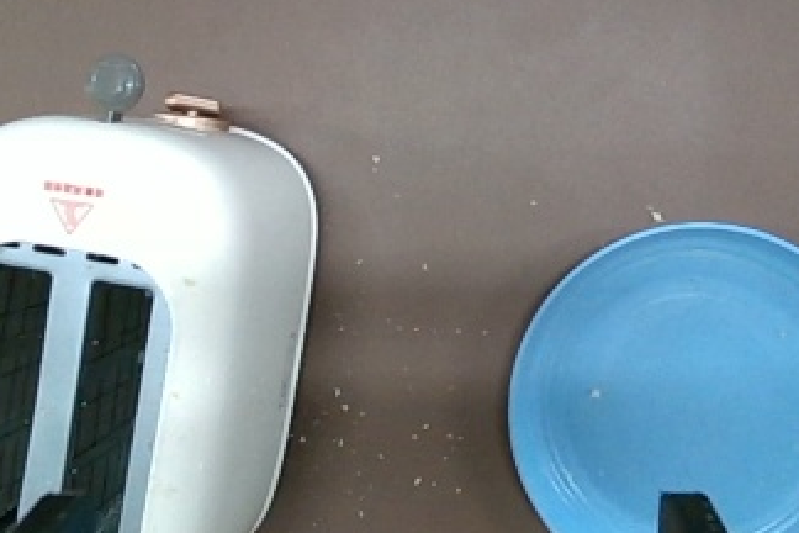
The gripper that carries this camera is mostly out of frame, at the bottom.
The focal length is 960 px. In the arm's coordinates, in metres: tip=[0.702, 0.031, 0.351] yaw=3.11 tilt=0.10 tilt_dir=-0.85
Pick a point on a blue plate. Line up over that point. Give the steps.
Blue plate: pixel (704, 356)
Spot straight below the gripper: (467, 254)
Offset right in the image ~ 0.126 m
Offset up in the image ~ -0.055 m
Image right, in the arm's axes = (cos(yaw), sin(yaw)) = (cos(3.11), sin(3.11)) = (-1.000, 0.032)
Image up, in the arm's axes = (-sin(yaw), cos(yaw)) = (-0.032, -1.000)
Move = offset right * image right + offset up * image up = 0.126 * (-1.000, 0.032) + (-0.055) * (-0.032, -1.000) = (-0.124, 0.059) m
Target = tip + move = (0.702, 0.031) + (-0.124, 0.059) = (0.578, 0.090) m
Distance to move = sqrt((-0.124)**2 + 0.059**2) = 0.137 m
Already lined up (within 0.02 m)? 0.137 >= 0.02, so no
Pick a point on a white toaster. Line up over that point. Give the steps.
White toaster: pixel (99, 344)
Spot straight below the gripper: (467, 254)
Offset right in the image ~ -0.140 m
Offset up in the image ~ -0.016 m
Image right, in the arm's axes = (cos(yaw), sin(yaw)) = (cos(3.11), sin(3.11)) = (-1.000, 0.032)
Image up, in the arm's axes = (-sin(yaw), cos(yaw)) = (-0.032, -1.000)
Move = offset right * image right + offset up * image up = -0.140 * (-1.000, 0.032) + (-0.016) * (-0.032, -1.000) = (0.141, 0.012) m
Target = tip + move = (0.702, 0.031) + (0.141, 0.012) = (0.843, 0.043) m
Distance to move = sqrt(0.141**2 + 0.012**2) = 0.142 m
Already lined up (within 0.02 m)? 0.142 >= 0.02, so no
